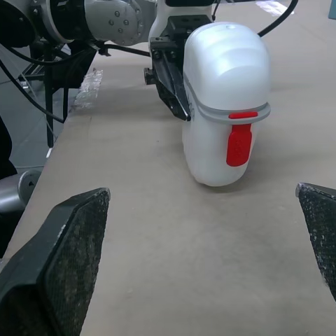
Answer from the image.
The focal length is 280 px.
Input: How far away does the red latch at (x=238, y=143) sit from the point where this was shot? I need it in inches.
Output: Estimated at 6.5 in.
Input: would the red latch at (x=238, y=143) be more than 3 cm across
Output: no
